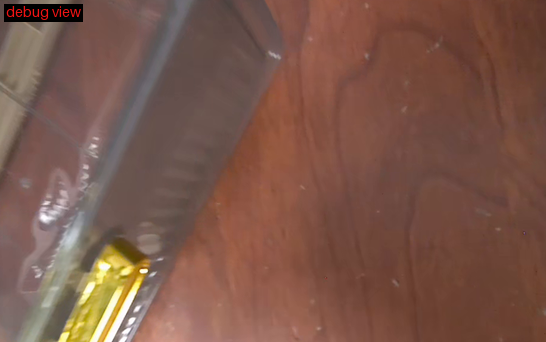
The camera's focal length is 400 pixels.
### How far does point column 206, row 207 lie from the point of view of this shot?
0.152 meters

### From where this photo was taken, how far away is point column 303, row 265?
0.141 meters

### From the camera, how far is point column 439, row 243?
0.133 meters

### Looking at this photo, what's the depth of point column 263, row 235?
0.145 meters

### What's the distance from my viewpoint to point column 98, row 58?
0.171 meters

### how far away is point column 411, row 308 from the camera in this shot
0.132 meters

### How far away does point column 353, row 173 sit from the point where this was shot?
0.141 meters

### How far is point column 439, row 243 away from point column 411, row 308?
0.020 meters

